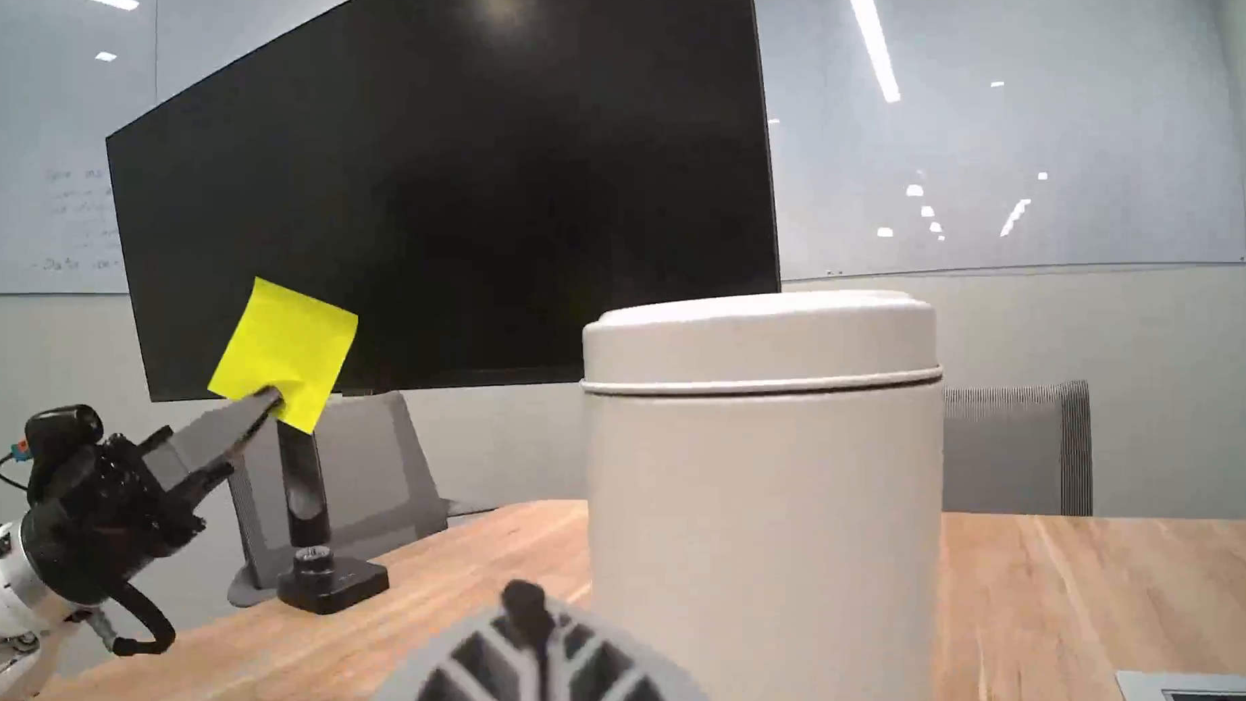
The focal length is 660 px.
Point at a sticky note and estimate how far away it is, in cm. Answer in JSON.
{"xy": [292, 339], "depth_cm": 38.7}
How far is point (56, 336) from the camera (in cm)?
156.6
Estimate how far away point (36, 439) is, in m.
0.364
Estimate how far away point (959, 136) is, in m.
2.224
